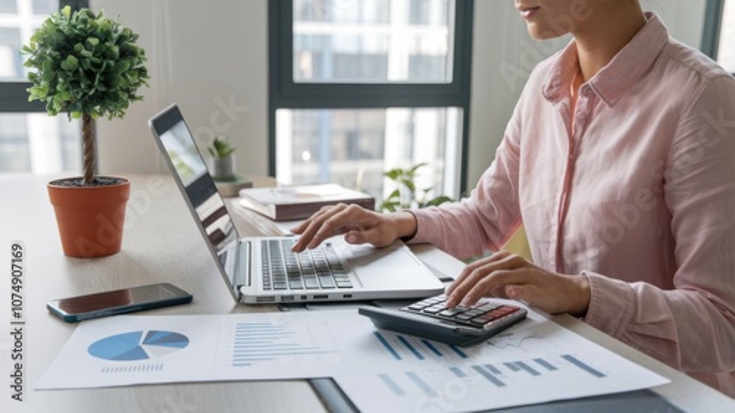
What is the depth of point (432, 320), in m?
0.803
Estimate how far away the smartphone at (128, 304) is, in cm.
91.3
